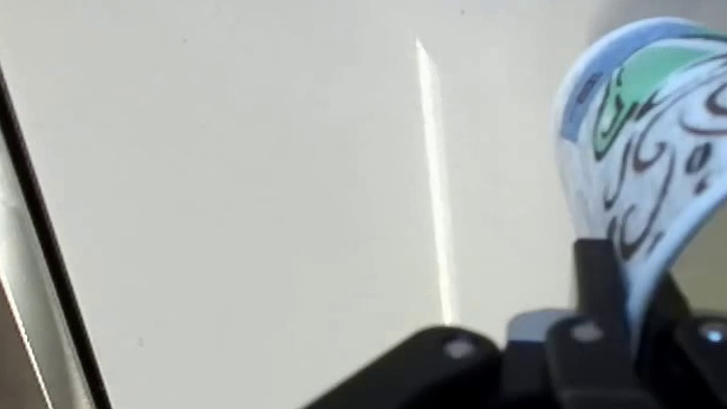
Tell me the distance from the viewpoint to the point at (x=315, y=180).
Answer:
Around 27.8 centimeters.
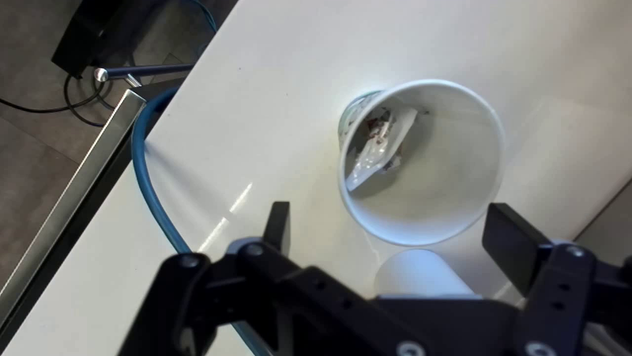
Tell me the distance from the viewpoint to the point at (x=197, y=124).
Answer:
Around 28.2 centimeters.
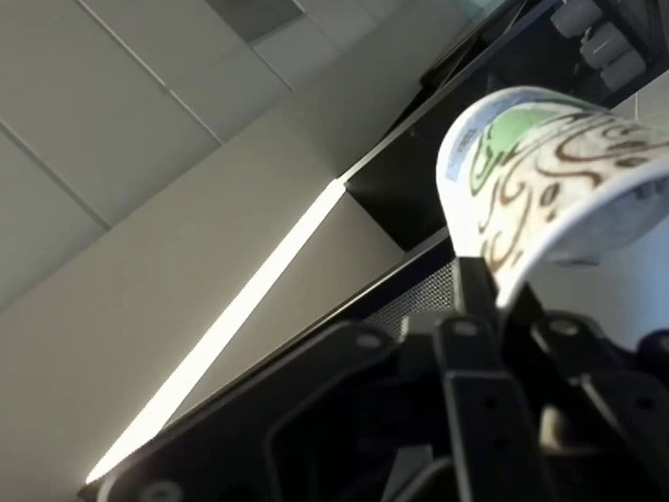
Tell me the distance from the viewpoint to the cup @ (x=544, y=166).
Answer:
Around 15.7 centimeters.
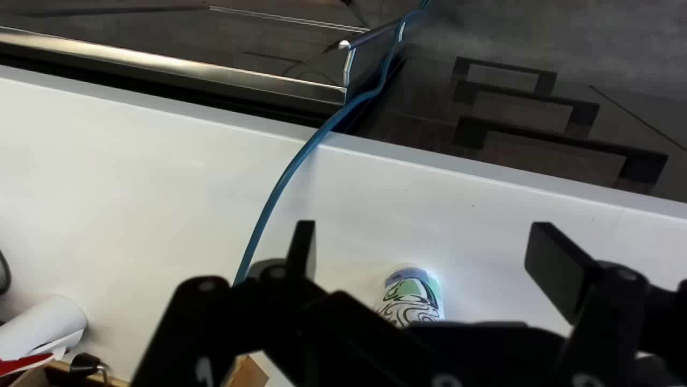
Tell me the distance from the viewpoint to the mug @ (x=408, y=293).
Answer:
Around 36.1 centimeters.
